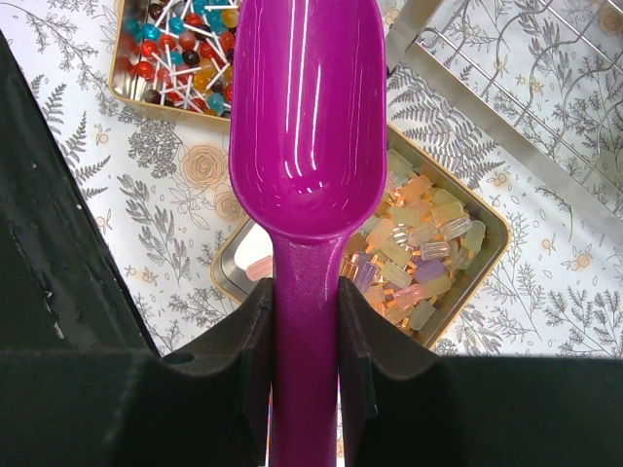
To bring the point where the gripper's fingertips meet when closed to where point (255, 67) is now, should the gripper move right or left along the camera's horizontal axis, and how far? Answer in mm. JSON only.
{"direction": "left", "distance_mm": 19}

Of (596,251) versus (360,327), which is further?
(596,251)

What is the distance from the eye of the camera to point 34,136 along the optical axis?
329mm

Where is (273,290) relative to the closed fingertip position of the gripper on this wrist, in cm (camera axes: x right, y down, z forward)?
(-1.1, -0.2, -2.3)

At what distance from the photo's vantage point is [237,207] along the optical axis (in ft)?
1.128

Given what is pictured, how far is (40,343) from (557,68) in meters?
0.542

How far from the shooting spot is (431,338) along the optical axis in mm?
316

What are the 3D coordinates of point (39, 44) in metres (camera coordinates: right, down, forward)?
(-0.235, -0.167, 0.326)

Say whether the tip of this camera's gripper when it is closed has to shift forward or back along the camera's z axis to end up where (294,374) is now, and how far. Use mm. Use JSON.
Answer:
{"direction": "back", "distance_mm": 28}

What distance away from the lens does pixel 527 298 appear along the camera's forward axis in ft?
1.211

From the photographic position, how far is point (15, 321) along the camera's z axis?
333mm

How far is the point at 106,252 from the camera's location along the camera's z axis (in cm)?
33.7

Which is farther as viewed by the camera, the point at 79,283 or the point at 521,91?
the point at 521,91

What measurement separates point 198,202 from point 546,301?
34.5 cm

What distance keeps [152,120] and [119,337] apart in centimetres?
19.6

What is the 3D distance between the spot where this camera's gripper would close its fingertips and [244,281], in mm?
204

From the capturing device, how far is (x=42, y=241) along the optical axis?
0.332 metres

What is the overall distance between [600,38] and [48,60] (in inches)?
20.03

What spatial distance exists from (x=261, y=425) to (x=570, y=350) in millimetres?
396

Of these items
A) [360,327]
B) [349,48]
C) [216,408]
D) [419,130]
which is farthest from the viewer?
[419,130]

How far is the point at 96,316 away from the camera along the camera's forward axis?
0.339m

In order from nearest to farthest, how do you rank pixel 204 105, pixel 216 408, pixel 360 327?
pixel 216 408 < pixel 360 327 < pixel 204 105

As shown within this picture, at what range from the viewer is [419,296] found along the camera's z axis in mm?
339

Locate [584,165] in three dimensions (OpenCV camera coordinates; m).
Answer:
(0.266, -0.070, 0.369)

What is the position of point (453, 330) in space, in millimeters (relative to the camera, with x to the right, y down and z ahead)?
(135, 88, 364)

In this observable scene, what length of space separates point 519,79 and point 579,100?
6.5 cm

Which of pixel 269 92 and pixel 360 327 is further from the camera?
pixel 269 92
